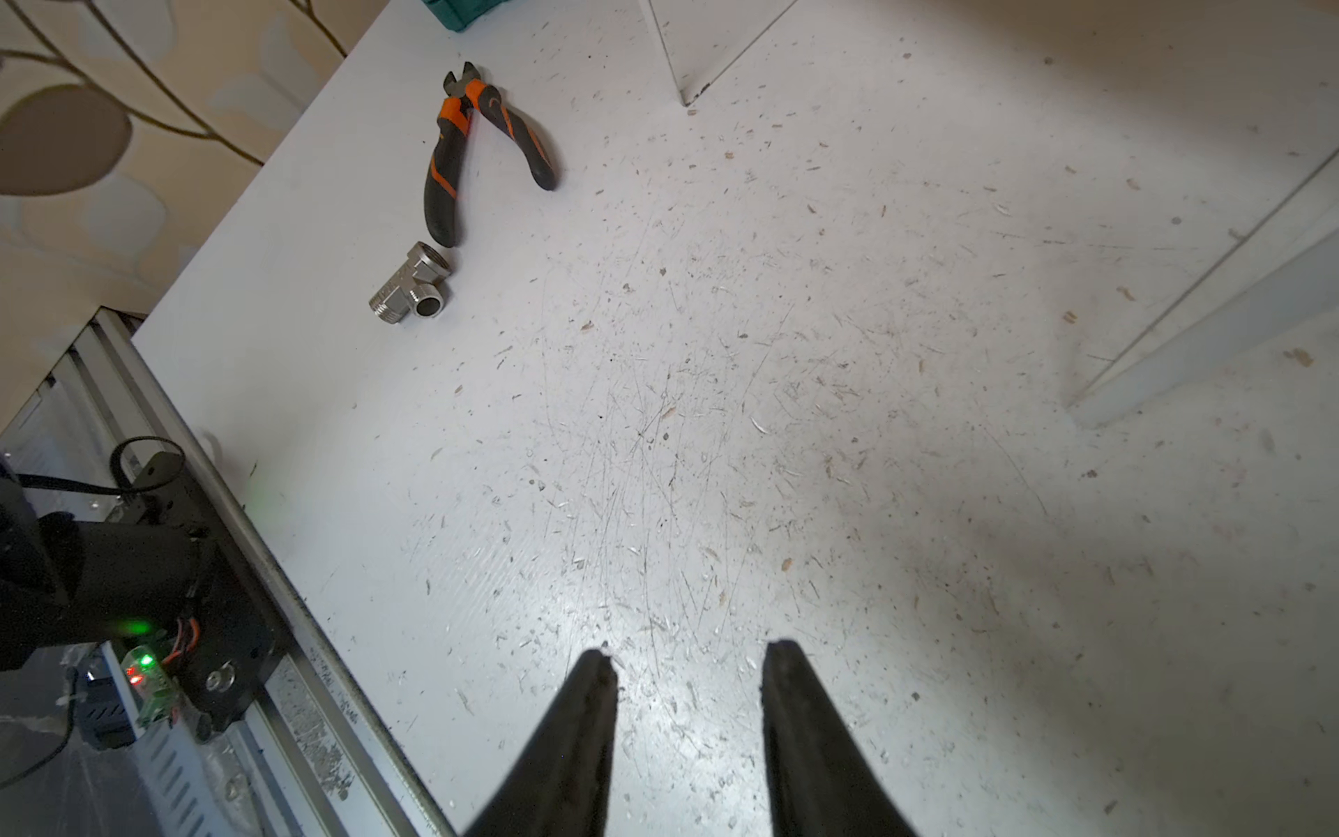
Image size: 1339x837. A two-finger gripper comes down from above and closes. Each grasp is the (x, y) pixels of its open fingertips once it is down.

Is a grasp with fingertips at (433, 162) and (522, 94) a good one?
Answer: Yes

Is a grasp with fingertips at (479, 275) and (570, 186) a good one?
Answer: No

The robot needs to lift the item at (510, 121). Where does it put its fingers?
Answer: [[483, 152], [517, 81]]

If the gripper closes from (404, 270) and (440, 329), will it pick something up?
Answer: Yes

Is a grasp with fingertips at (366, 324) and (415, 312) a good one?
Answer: No

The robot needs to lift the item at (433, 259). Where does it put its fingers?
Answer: [[375, 290], [411, 344]]

